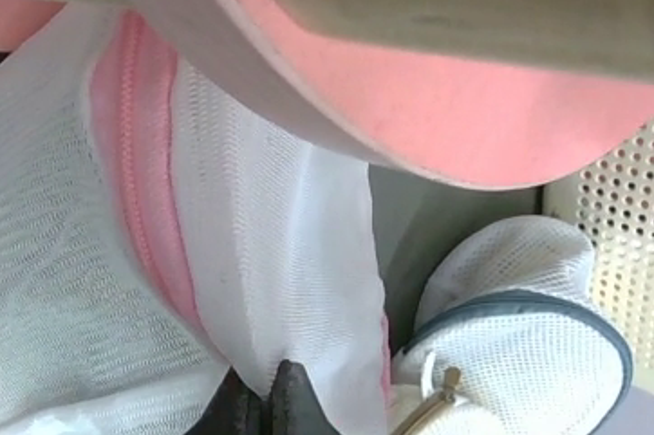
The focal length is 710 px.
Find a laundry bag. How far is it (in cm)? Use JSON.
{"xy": [512, 369], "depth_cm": 42.9}
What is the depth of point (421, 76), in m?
0.072
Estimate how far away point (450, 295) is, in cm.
44.8
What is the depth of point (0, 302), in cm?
18.5
